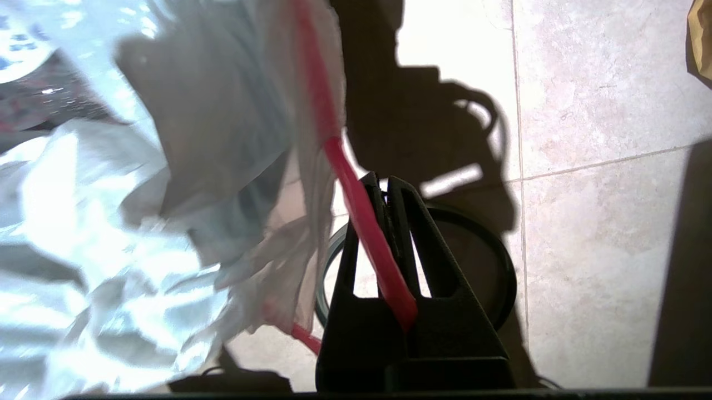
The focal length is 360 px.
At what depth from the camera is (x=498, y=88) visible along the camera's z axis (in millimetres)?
358

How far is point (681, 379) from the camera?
53.9 cm

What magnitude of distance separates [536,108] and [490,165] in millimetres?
73

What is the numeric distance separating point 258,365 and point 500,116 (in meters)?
0.481

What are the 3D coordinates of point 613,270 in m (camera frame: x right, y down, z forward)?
(0.329, 0.088, 0.453)

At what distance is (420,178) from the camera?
406 mm

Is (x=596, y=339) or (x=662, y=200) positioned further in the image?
(x=596, y=339)

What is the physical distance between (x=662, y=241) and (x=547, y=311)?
0.162m

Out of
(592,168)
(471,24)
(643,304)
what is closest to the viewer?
(471,24)

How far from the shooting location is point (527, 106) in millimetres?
365

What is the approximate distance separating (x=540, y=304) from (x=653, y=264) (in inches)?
5.74

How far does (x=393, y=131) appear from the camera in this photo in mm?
385

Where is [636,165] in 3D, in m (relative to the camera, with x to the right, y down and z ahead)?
(0.310, -0.041, 0.390)

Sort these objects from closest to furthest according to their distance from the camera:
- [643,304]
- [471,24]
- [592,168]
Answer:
[471,24] → [592,168] → [643,304]

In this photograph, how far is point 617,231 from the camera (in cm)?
42.8

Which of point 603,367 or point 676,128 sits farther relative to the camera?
point 603,367

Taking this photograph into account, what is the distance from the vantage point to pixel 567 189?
0.405m

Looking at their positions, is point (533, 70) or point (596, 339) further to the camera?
point (596, 339)

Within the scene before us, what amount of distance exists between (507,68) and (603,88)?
0.101 metres

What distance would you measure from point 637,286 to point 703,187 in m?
0.145

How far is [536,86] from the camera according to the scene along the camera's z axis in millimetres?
356

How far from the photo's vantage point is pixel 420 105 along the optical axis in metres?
0.370

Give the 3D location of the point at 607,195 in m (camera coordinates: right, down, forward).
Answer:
(0.288, -0.008, 0.407)
